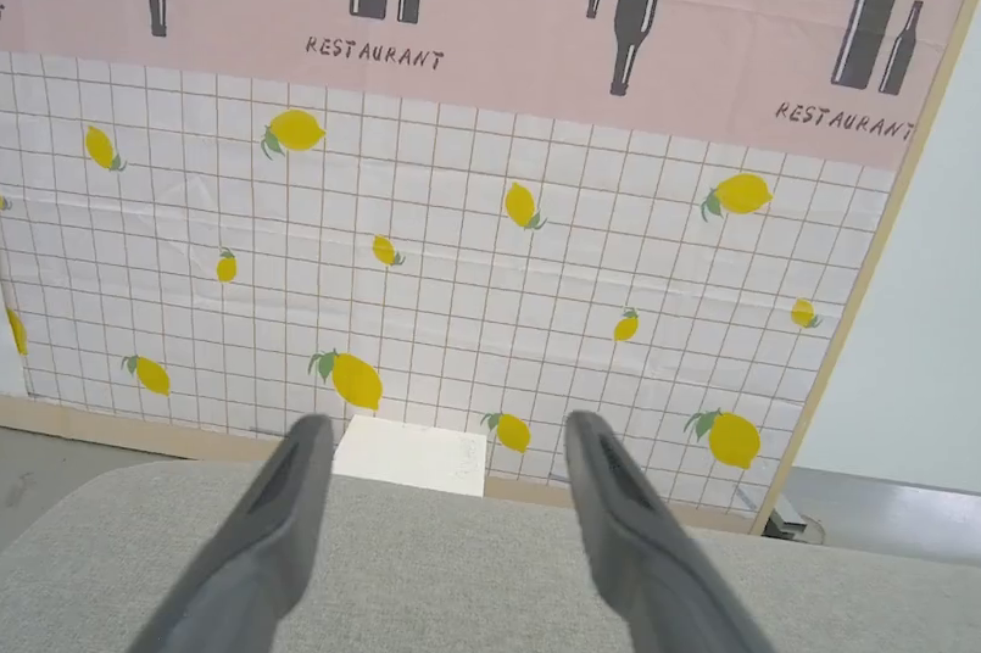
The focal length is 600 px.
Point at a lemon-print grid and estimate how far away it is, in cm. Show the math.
Location: (478, 324)
Opposite edges: (3, 212), (826, 344)
Size in pixels = sqrt((826 - 3)^2 + (344 - 212)^2) = 834 px
True size: about 123.8 cm
Depth = focal length * true size / size in pixels = 600 * 123.8 / 834 = 89.1 cm
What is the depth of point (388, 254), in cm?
85.7
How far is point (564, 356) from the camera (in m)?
0.895
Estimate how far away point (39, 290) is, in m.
0.943
